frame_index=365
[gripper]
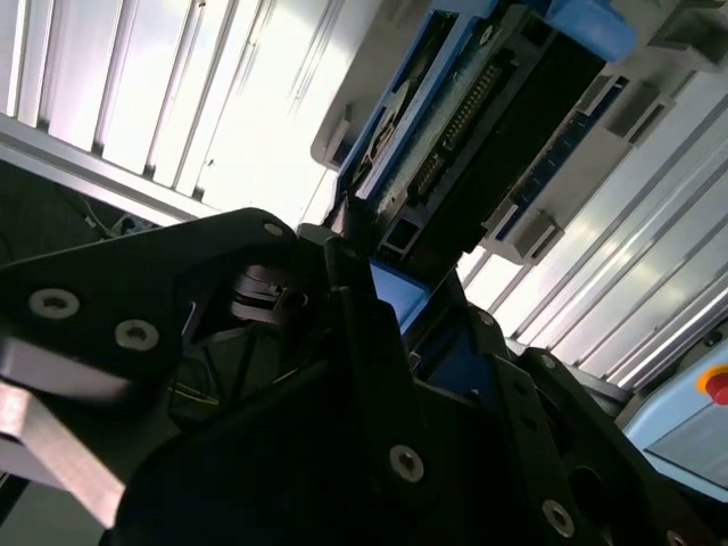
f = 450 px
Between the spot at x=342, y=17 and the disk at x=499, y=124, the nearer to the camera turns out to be the disk at x=499, y=124.
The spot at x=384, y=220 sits 131 millimeters from the camera.
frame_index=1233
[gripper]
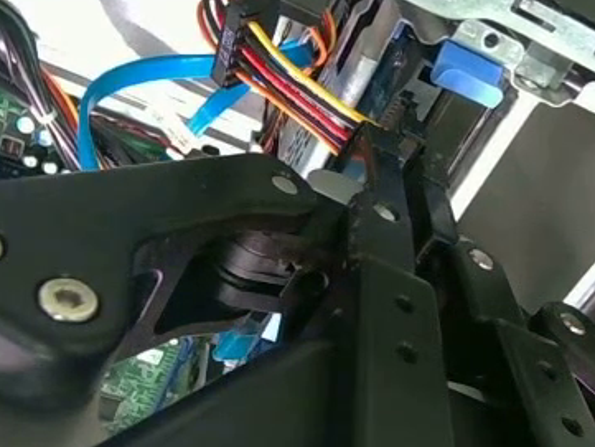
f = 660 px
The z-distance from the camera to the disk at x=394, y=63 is 159 millimeters.
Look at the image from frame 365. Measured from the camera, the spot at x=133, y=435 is 66 millimeters away.
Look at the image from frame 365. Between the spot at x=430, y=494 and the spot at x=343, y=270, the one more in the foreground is the spot at x=430, y=494.
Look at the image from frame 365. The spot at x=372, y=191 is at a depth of 152 millimeters.
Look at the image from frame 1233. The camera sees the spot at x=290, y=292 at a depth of 116 millimeters.
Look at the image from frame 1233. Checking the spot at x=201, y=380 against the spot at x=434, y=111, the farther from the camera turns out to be the spot at x=201, y=380.
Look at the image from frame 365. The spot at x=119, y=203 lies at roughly 363 millimeters from the camera.
